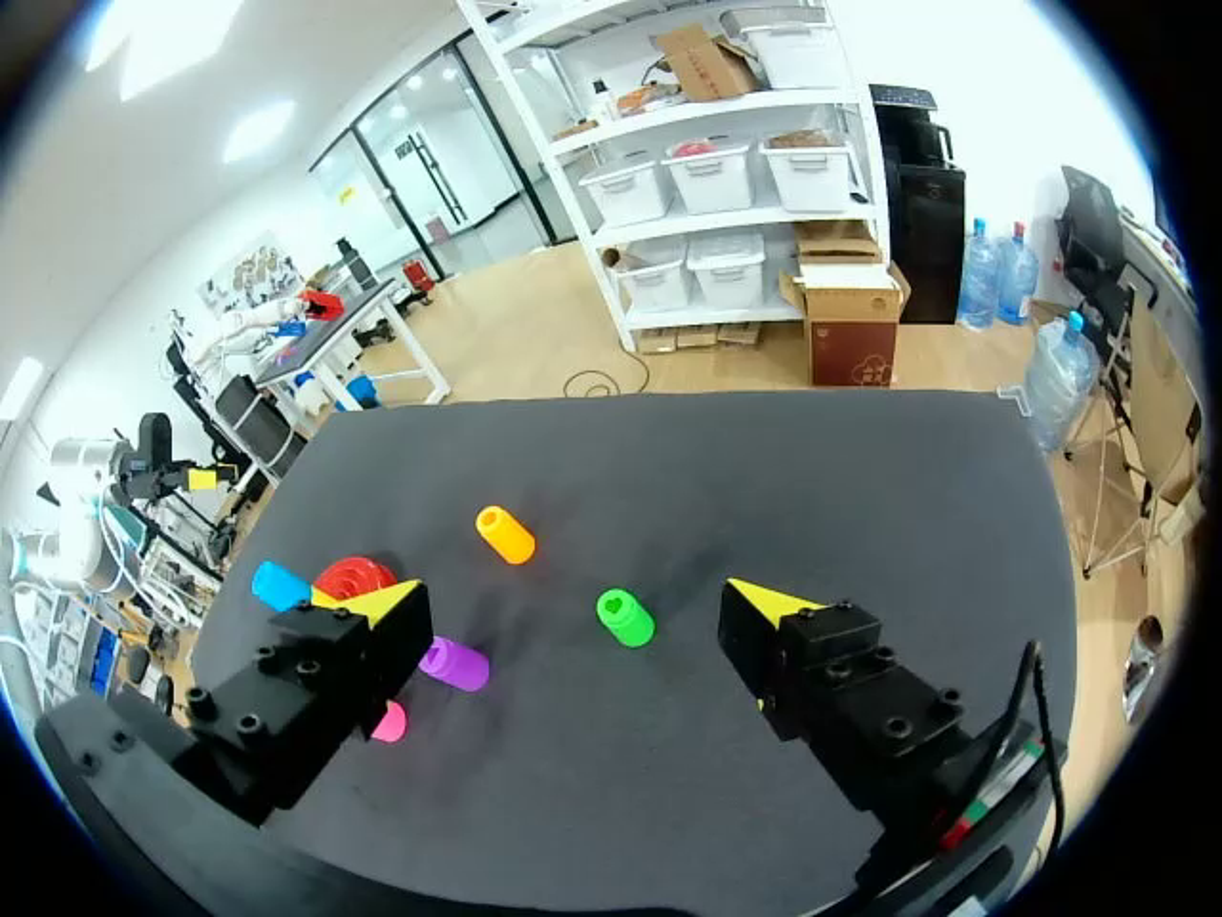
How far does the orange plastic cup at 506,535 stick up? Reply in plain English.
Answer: It's 5.0 centimetres tall.
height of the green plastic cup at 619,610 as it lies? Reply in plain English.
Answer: It stands 5.4 centimetres high.
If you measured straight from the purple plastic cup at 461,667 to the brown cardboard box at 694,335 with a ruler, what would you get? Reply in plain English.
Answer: Around 167.1 centimetres, point to point.
